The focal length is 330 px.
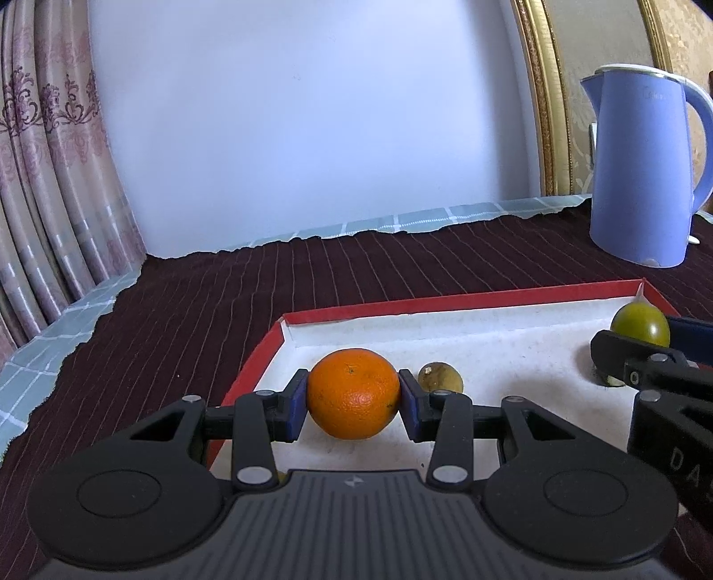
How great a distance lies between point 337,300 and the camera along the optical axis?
0.35 meters

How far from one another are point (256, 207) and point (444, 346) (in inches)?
30.23

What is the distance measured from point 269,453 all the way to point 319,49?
841 millimetres

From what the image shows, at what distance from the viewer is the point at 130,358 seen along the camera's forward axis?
324 mm

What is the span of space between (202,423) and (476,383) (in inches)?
7.03

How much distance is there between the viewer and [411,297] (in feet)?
1.07

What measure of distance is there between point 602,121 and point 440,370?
35.8 centimetres

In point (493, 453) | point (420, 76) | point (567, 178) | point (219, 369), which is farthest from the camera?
point (420, 76)

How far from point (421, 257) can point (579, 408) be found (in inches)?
10.45

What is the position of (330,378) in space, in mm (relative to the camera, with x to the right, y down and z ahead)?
(-9, 33, 132)

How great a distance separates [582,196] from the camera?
0.52 metres

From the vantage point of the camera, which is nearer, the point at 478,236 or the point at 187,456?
the point at 187,456

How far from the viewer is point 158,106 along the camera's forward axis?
0.75 m

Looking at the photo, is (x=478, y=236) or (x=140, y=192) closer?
(x=478, y=236)

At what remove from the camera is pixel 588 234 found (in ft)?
1.21

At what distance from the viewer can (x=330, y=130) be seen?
29.06 inches

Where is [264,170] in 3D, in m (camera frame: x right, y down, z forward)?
(-0.236, -0.334, 0.815)

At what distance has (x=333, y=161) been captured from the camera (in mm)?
778

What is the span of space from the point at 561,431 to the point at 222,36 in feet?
3.27

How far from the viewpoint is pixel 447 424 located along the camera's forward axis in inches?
3.26

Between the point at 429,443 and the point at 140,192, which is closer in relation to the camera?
the point at 429,443

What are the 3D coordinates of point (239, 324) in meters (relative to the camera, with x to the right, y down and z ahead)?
(-0.123, 0.030, 0.344)

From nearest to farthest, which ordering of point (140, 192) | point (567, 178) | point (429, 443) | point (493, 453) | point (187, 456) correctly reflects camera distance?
point (187, 456), point (493, 453), point (429, 443), point (567, 178), point (140, 192)
